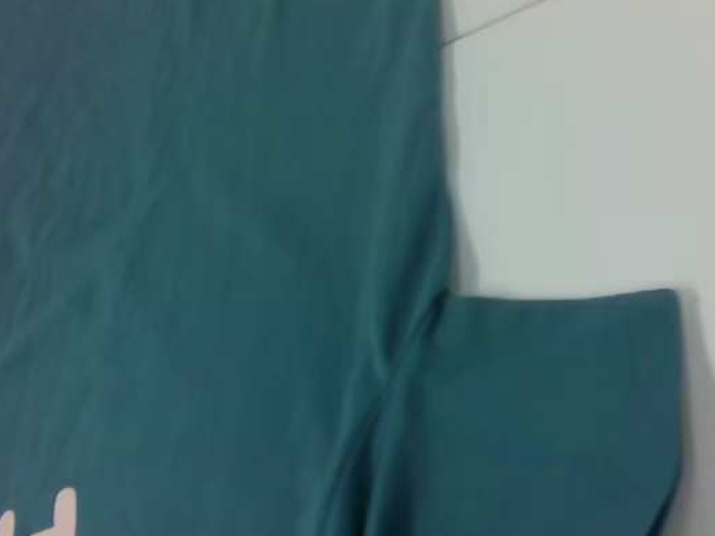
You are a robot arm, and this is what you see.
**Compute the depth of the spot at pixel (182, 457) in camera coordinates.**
Around 33.2 centimetres.

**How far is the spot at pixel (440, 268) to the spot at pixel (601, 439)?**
Around 8.8 centimetres.

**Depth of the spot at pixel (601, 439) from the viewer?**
Around 24.3 centimetres.

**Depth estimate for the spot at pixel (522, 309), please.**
Around 28.0 centimetres.

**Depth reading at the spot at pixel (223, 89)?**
Around 43.8 centimetres.

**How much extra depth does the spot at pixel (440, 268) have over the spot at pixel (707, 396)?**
Around 6.8 centimetres.

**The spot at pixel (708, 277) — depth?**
Around 25.1 centimetres.

